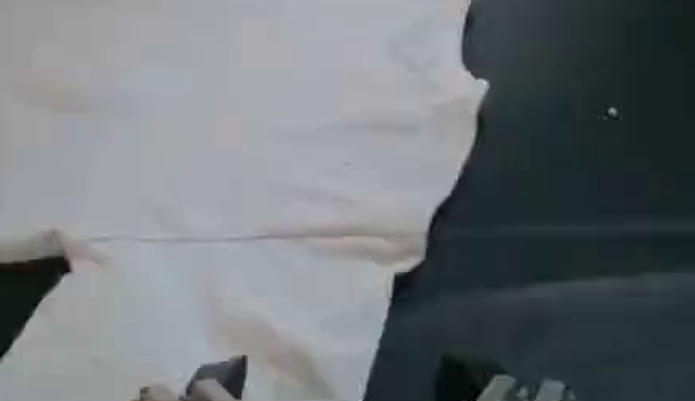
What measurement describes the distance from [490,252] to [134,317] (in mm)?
193

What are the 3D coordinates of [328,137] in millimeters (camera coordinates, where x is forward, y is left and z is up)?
(365, 14, 43)

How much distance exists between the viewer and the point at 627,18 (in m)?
0.435

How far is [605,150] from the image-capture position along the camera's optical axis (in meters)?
0.326

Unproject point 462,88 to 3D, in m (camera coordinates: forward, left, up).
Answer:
(0.387, -0.082, 0.080)

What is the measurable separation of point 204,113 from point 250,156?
2.98 inches

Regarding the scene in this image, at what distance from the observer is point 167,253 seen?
0.984 feet

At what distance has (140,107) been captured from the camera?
0.429 m

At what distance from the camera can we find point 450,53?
42.3 cm

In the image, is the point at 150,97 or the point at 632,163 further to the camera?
the point at 150,97

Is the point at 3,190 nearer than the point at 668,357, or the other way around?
the point at 668,357

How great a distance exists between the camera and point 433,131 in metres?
0.356

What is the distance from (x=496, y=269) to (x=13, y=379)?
25.5cm

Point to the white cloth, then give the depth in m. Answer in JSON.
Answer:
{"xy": [209, 307], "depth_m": 0.267}

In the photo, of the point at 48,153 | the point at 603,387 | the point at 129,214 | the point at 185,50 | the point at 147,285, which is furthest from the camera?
the point at 185,50

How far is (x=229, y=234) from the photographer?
0.307 metres

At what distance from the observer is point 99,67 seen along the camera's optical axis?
0.485 m

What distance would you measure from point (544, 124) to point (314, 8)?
271 millimetres
